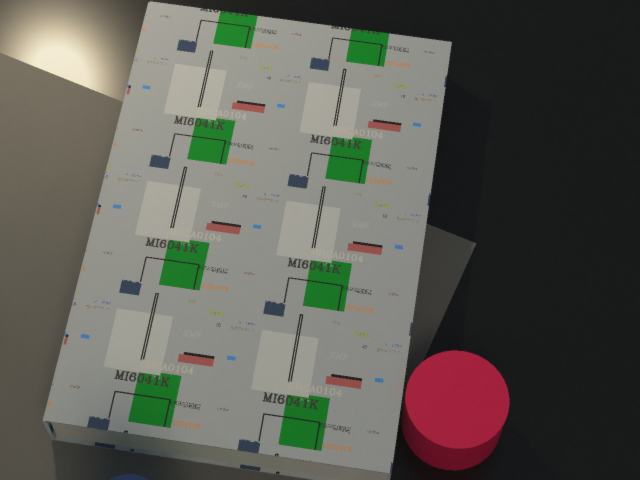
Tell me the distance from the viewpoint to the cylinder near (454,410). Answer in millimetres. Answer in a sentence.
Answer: The cylinder near (454,410) lies at roughly 709 millimetres from the camera.
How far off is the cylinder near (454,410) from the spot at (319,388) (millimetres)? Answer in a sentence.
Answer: Taking depth into account, the spot at (319,388) and the cylinder near (454,410) are 66 millimetres apart.
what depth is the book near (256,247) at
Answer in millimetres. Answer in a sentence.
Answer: Relative to the camera, the book near (256,247) sits at a depth of 751 millimetres.
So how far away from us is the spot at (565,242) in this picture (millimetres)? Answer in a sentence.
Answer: The camera depth at the spot at (565,242) is 787 millimetres.
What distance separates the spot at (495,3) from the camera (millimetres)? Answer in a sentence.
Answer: From the viewpoint of this photo, the spot at (495,3) is 855 millimetres away.
